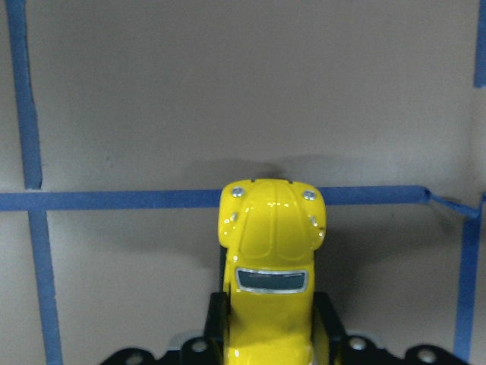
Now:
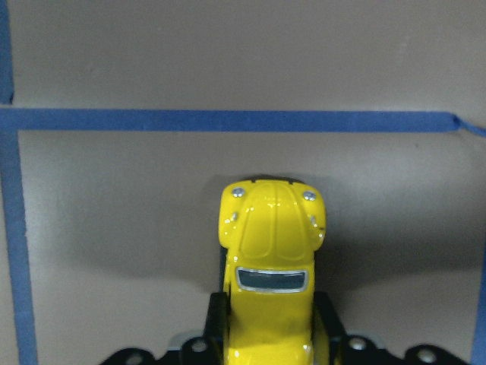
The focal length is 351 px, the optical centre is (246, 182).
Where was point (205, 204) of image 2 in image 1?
[208, 268]
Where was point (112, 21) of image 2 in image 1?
[124, 118]
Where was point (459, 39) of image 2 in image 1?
[428, 122]
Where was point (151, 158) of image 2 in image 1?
[160, 231]
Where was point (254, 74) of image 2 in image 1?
[247, 158]
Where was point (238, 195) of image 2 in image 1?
moved
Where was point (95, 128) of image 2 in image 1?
[112, 208]
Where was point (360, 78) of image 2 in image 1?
[340, 159]
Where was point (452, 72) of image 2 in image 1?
[422, 151]
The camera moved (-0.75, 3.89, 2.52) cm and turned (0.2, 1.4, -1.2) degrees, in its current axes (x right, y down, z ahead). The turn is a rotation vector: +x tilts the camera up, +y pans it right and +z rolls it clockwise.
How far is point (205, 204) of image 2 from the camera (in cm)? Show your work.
Same point in image 1: (208, 268)
Lens distortion: small
Without the rotation = (208, 268) rotated by (-0.2, -1.4, 1.2) degrees = (197, 269)
Parallax in y = 269 - 204 = 65 px
Pixels from centre = 269 - 182 = 87 px
Depth = (focal length * move down - pixels from centre * move ahead) / parallax = (351 * 3.89 - 87 * 2.52) / 65 = (1365.39 - 219.24) / 65 = 1146.15 / 65 = 17.6 cm
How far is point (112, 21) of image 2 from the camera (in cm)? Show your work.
Same point in image 1: (124, 118)
Lens distortion: small
Without the rotation = (124, 118) rotated by (-0.2, -1.4, 1.2) degrees = (116, 116)
Parallax in y = 116 - 21 = 95 px
Pixels from centre = 116 - 182 = -66 px
Depth = (focal length * move down - pixels from centre * move ahead) / parallax = (351 * 3.89 - (-66) * 2.52) / 95 = (1365.39 - (-166.32)) / 95 = 1531.71 / 95 = 16.1 cm
